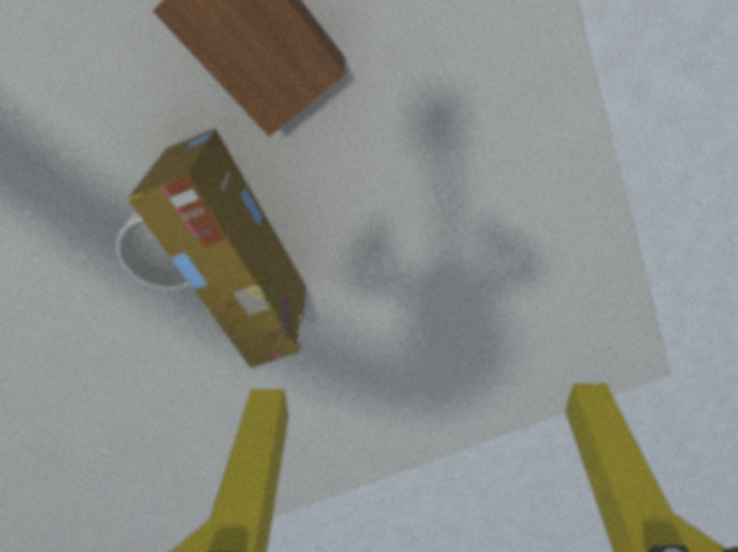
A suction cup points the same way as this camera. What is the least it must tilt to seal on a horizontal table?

34 deg.

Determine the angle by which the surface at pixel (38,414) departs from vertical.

90 deg.

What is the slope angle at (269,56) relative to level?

0 deg.

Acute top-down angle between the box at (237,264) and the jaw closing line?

70 deg.

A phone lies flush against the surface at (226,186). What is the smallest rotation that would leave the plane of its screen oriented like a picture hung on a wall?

0 deg.

